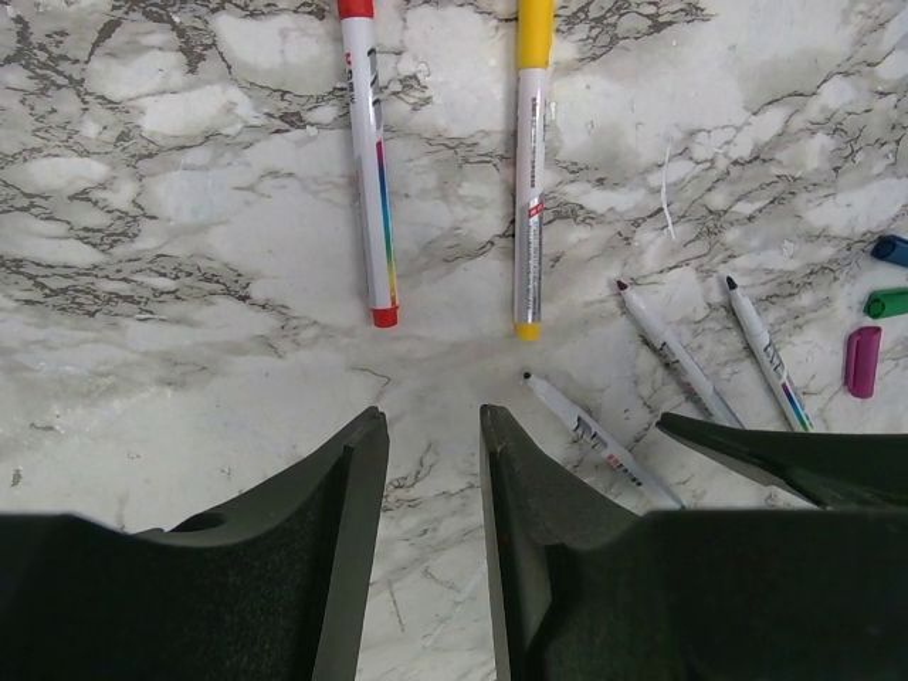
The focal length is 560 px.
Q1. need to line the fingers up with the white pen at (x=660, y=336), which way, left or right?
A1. Easy: right.

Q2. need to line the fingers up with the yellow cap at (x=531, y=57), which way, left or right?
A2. Easy: right.

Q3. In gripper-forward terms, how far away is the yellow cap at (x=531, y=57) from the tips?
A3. Approximately 11.7 cm.

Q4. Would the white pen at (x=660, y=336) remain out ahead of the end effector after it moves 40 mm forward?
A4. yes

